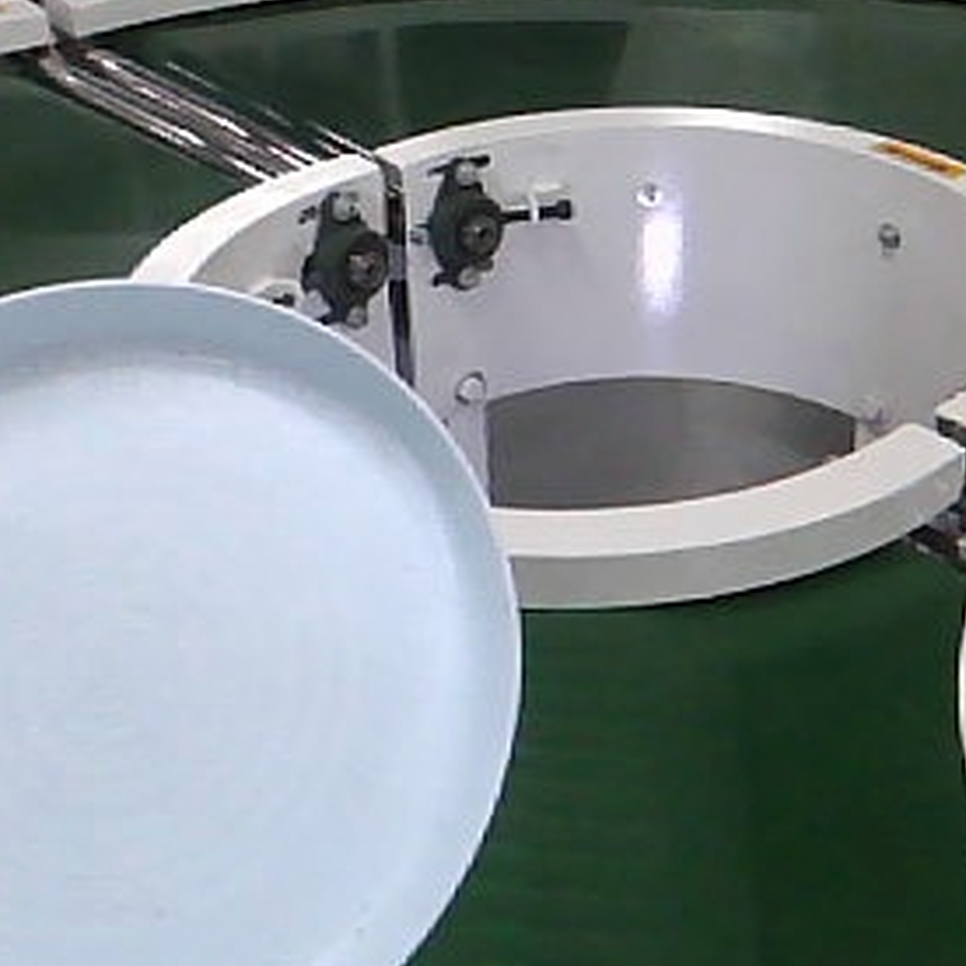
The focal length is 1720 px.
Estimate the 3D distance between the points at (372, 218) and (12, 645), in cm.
88.5
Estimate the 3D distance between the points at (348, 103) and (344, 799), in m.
1.158
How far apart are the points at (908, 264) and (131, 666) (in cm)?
95.9
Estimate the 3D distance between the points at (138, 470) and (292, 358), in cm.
4.7
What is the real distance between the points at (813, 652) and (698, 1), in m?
1.112
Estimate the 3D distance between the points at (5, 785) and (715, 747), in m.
0.428
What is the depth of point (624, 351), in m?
1.446
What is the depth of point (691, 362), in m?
1.441
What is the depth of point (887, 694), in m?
0.806
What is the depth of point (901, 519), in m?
0.888
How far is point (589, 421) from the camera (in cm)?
252.4
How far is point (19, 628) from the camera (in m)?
0.409
